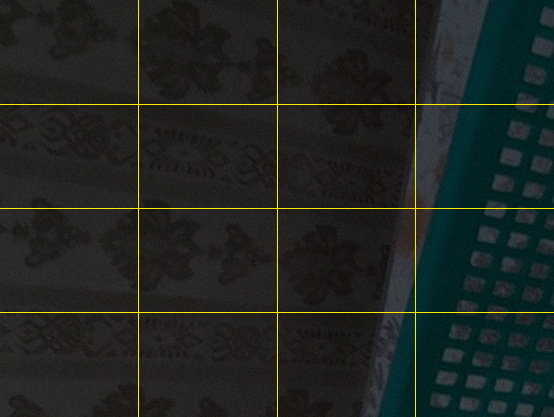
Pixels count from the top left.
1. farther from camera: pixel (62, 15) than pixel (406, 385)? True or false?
true
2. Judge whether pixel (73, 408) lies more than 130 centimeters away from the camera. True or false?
false
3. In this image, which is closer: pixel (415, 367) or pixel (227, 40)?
pixel (415, 367)
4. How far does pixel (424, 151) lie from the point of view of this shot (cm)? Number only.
49.4
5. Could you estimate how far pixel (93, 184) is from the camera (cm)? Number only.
52.7
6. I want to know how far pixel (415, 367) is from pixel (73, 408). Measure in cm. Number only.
34.0
